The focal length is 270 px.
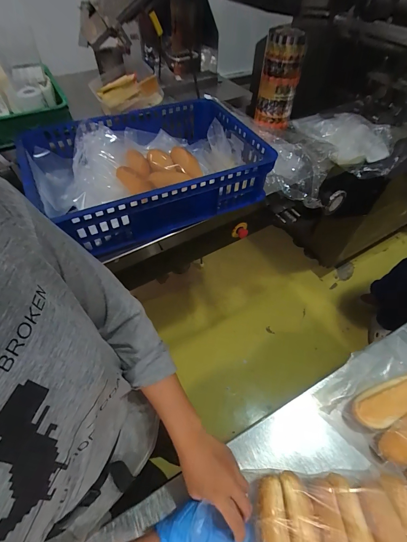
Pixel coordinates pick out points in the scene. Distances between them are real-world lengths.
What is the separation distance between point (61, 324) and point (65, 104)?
0.835 meters

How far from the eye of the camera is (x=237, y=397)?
134.2 centimetres

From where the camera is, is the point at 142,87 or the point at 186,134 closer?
the point at 142,87

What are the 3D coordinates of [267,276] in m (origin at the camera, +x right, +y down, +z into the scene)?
(0.417, 0.037, 1.754)

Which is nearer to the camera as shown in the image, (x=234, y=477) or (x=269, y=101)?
(x=234, y=477)

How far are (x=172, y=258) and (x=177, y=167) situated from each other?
313 millimetres

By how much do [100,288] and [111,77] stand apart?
3.196 feet

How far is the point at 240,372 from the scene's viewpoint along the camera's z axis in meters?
1.422

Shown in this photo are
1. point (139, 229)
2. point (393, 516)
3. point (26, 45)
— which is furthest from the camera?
point (26, 45)

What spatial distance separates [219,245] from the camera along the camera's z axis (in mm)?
1027

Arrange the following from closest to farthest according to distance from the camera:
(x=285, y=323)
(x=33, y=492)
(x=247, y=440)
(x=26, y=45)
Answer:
(x=33, y=492), (x=247, y=440), (x=26, y=45), (x=285, y=323)

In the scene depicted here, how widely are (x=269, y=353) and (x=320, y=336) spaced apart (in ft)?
0.988

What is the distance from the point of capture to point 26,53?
0.836 metres

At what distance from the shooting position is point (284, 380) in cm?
135.6

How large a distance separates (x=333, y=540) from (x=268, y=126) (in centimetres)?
107.3

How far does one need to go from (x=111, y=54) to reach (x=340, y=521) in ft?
4.145

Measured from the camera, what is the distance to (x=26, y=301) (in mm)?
202

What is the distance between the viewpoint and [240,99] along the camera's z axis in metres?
1.077

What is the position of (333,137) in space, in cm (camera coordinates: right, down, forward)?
(47.0, -48.1, 96.8)

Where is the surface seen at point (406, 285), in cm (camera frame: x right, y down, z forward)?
(108.2, 8.0, 142.9)

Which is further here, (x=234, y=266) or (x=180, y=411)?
(x=234, y=266)

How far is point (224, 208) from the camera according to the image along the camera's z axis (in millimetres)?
789

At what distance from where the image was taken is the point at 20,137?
76.1cm
